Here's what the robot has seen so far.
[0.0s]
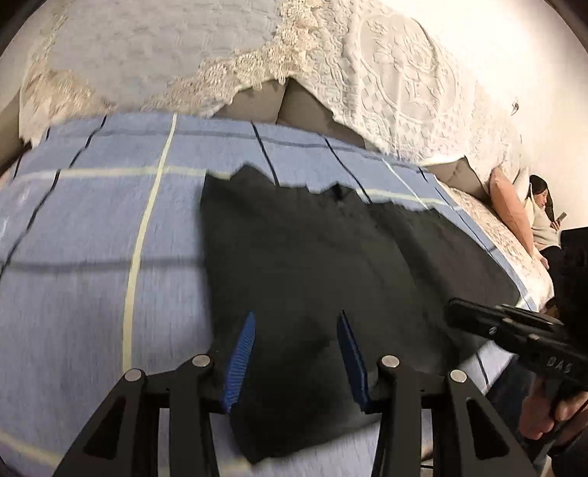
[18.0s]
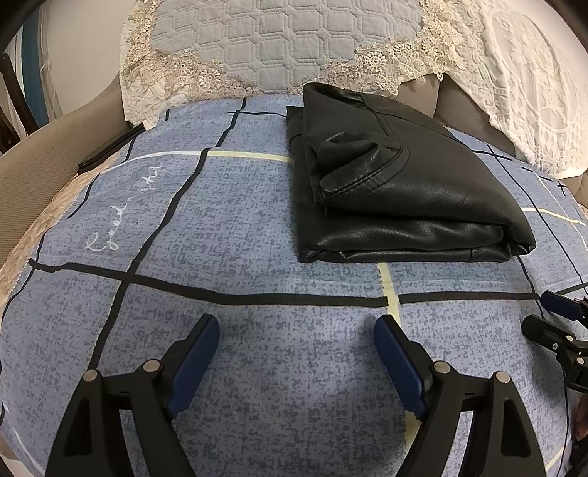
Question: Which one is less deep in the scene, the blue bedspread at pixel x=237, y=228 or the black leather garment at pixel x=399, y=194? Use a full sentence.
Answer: Of the blue bedspread at pixel x=237, y=228 and the black leather garment at pixel x=399, y=194, the shallower in depth is the black leather garment.

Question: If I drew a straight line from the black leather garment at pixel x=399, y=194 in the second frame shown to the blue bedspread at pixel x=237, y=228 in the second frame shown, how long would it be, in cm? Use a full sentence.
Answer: Measured point to point, the black leather garment at pixel x=399, y=194 in the second frame shown and the blue bedspread at pixel x=237, y=228 in the second frame shown are 10.7 cm apart.

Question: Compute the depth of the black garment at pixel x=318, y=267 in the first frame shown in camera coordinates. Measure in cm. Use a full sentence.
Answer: The depth at the black garment at pixel x=318, y=267 in the first frame shown is 17.2 cm.

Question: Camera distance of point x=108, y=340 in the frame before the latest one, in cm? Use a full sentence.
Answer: The range from the camera to point x=108, y=340 in the frame before the latest one is 11.1 cm.

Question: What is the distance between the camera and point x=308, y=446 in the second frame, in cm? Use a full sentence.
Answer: Point x=308, y=446 in the second frame appears at a camera distance of 6.9 cm.

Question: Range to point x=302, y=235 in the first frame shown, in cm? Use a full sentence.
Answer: The range from the camera to point x=302, y=235 in the first frame shown is 19.7 cm.

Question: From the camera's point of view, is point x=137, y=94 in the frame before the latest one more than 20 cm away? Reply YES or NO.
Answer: YES

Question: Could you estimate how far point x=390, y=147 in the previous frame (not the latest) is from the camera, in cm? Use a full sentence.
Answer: The depth of point x=390, y=147 in the previous frame (not the latest) is 61.1 cm.

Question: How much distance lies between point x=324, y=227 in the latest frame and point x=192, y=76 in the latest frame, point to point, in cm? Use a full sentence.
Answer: The actual distance between point x=324, y=227 in the latest frame and point x=192, y=76 in the latest frame is close to 45.5 cm.

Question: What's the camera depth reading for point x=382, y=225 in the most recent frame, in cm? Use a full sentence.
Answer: The distance from the camera to point x=382, y=225 in the most recent frame is 13.7 cm.

